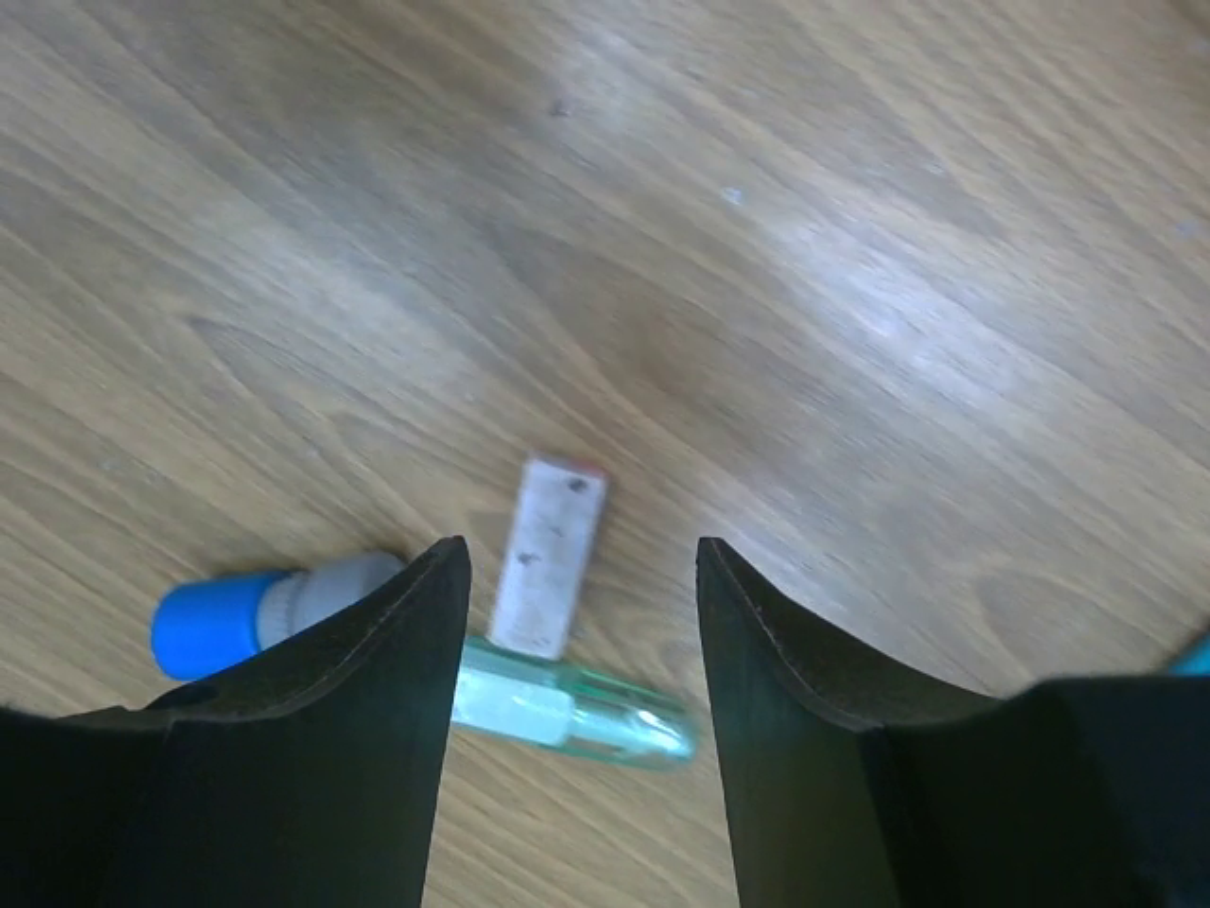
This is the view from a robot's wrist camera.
A gripper closing on the small white eraser near (560, 500) needs an opening of about 0.021 m.
